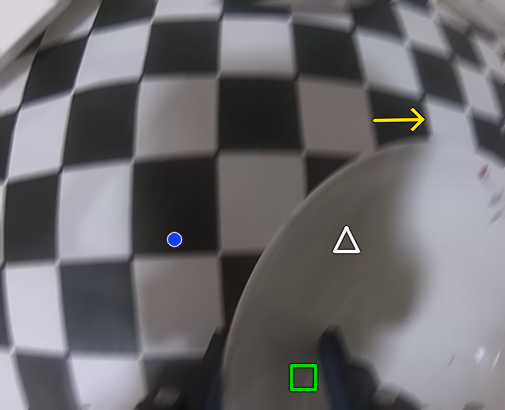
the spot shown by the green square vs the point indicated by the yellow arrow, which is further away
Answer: point indicated by the yellow arrow
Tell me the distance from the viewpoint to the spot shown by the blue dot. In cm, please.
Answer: 13.0
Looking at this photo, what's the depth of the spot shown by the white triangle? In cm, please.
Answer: 12.4
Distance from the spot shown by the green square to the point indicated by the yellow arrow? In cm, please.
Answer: 15.4
